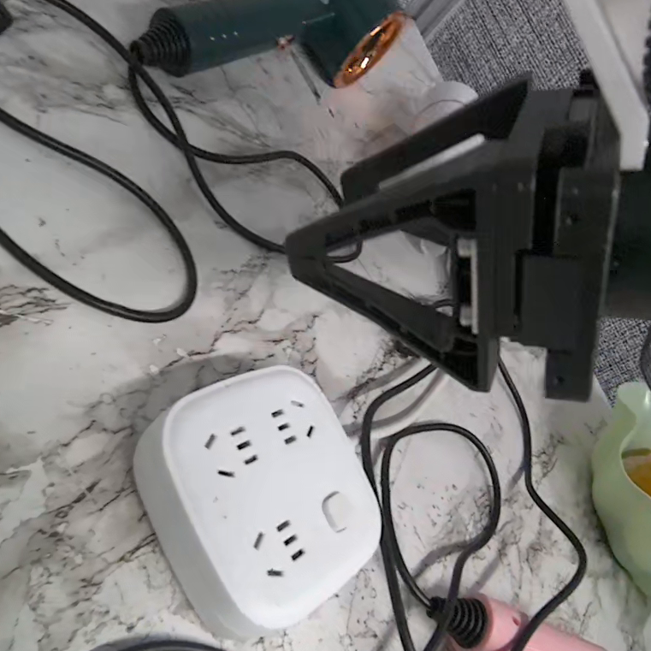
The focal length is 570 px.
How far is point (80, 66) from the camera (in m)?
0.294
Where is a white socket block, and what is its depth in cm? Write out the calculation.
Location: (260, 502)
Endpoints: (203, 388), (314, 609)
Size in the image = sqrt((314 - 203)^2 + (609 - 388)^2) = 247 px
Physical size ≈ 9.4 cm
Distance from the camera = focal length * physical size / size in the image = 570 * 9.4 / 247 = 21.7 cm
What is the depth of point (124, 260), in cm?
26.6
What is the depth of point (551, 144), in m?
0.149
